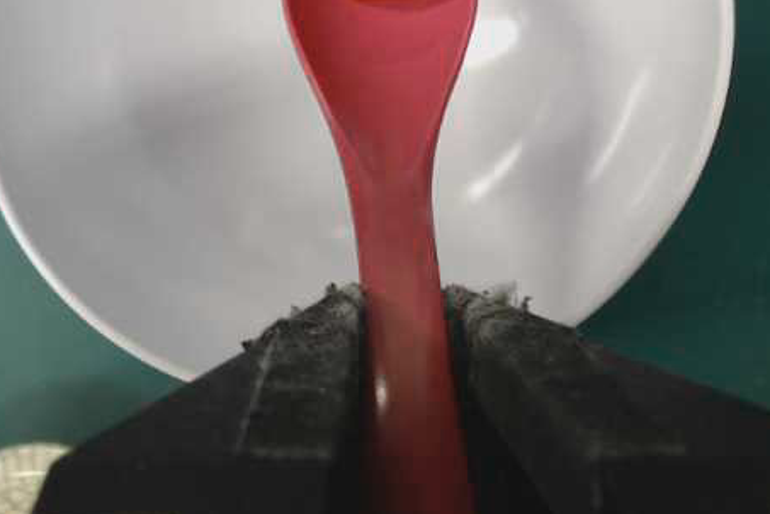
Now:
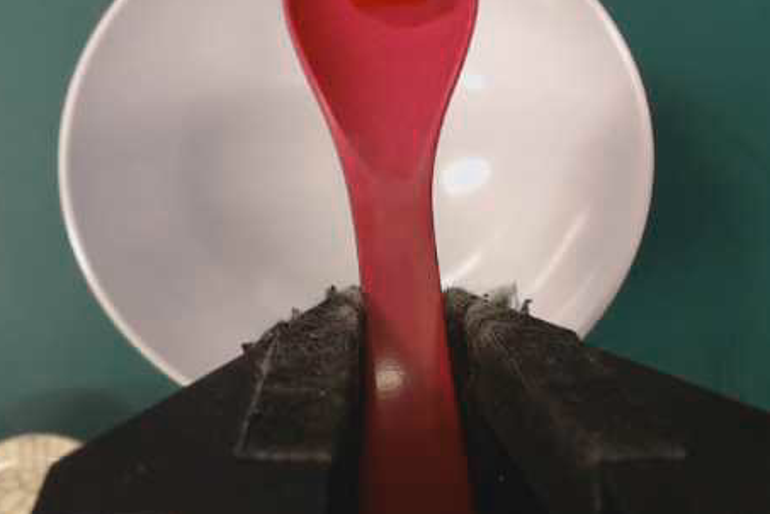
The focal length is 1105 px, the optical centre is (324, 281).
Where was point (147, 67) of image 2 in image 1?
out of view
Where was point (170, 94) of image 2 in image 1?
[112, 8]
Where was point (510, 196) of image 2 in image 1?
[553, 63]
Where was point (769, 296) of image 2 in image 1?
out of view
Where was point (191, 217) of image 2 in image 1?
[164, 154]
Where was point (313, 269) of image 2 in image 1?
[324, 194]
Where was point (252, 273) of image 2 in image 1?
[250, 210]
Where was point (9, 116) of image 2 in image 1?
out of view
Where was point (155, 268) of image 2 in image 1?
[120, 224]
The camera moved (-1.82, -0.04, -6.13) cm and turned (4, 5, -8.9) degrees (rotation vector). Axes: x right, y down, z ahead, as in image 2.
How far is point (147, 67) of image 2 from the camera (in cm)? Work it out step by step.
In image 1: out of view, so can't triangulate
Estimated depth ≈ 30.7 cm
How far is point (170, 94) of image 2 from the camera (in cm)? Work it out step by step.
In image 1: (112, 8)
Lens distortion: small
Without the rotation = (112, 8) rotated by (-4, -5, 8.9) degrees = (54, 47)
Disparity in x = 54 − 170 = -116 px
Pixels from centre = 54 − 324 = -270 px
Depth = (focal length × move right − pixels from centre × move ahead) / disparity = (1105 × (-1.82) − (-270) × (-6.13)) / (-116) = (-2011.1 − 1655.1) / (-116) = -3666.2 / (-116) = 31.6 cm
